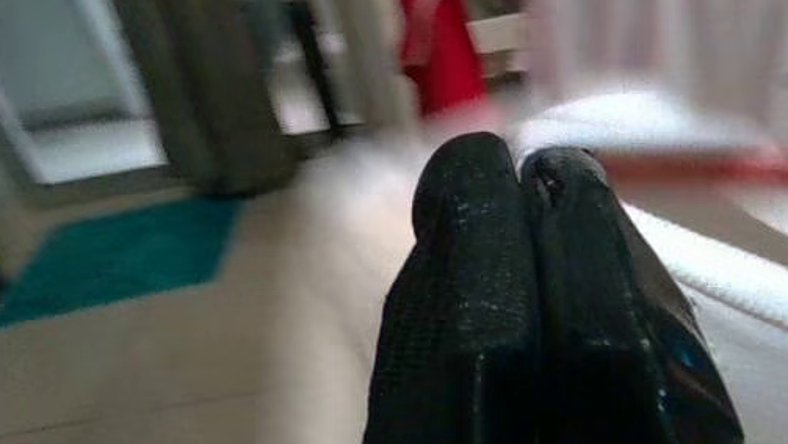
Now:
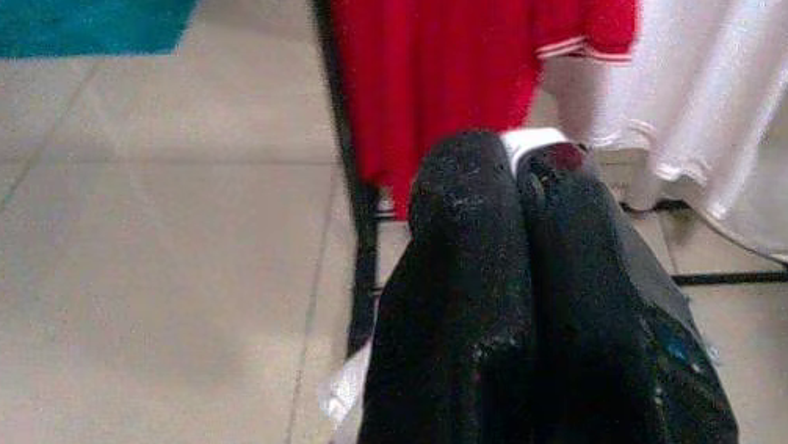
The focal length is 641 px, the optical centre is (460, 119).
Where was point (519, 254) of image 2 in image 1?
on the gripper
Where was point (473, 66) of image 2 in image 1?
hidden
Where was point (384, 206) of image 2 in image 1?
hidden
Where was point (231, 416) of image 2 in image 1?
out of view
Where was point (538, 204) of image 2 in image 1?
on the gripper
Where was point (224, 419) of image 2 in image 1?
out of view
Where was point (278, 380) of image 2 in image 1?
out of view
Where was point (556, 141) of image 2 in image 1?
on the gripper
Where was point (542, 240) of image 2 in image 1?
on the gripper
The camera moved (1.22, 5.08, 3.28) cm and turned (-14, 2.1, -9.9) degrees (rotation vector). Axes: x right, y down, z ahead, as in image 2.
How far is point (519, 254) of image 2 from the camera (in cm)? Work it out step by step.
In image 1: it moves with the camera, so can't triangulate
Estimated depth ≈ 6.8 cm
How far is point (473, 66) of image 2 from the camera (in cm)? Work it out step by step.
In image 1: hidden, so can't triangulate
Estimated depth ≈ 67.0 cm
